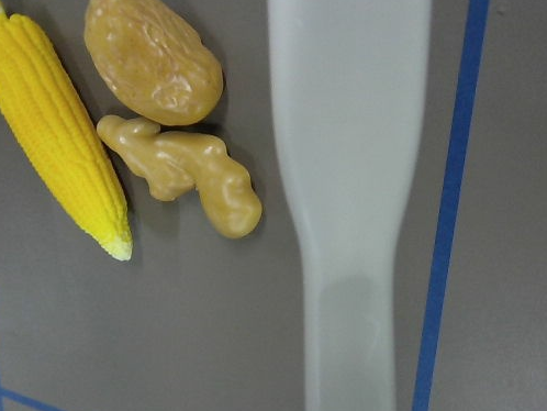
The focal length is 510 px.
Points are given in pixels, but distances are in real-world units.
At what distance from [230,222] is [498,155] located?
0.531 feet

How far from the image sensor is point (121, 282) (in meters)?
0.41

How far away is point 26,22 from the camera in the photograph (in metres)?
0.35

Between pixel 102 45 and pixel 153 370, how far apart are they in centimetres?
25.5

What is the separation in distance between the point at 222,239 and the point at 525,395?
21.5cm

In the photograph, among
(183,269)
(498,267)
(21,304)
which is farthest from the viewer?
(21,304)

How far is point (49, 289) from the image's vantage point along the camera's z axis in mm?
441

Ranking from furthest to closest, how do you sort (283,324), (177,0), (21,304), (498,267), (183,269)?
(21,304) > (183,269) > (283,324) > (177,0) > (498,267)

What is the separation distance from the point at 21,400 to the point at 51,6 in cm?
36.0

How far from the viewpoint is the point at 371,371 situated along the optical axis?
0.13 m

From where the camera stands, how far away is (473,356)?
30.4 centimetres

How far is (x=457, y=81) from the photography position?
26.7 cm

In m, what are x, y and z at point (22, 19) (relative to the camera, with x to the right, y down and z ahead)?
(-0.170, -0.127, 0.352)

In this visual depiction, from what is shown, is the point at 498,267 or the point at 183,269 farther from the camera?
the point at 183,269

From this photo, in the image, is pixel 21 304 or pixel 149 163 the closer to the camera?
pixel 149 163

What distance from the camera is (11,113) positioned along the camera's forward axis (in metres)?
0.35

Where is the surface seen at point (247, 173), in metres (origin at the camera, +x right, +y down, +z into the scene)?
(-0.016, -0.021, 0.324)

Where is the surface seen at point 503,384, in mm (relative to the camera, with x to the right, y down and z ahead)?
(139, 108, 300)

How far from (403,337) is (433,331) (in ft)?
0.07

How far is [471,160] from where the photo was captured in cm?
27.5

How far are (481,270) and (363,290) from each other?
0.19 meters

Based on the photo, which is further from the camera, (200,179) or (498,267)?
(200,179)

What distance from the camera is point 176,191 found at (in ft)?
1.12
